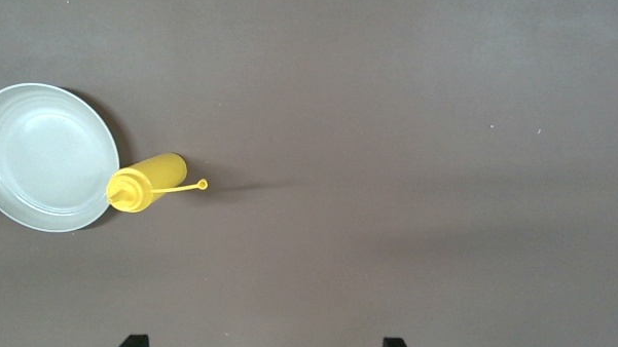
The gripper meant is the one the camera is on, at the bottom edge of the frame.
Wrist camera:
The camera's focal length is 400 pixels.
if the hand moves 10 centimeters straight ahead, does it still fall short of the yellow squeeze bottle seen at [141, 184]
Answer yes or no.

yes

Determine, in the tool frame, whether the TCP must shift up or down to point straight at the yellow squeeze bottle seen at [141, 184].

It's up.

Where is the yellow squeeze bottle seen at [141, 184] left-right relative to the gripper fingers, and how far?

Best guess: 14.3 centimeters left.

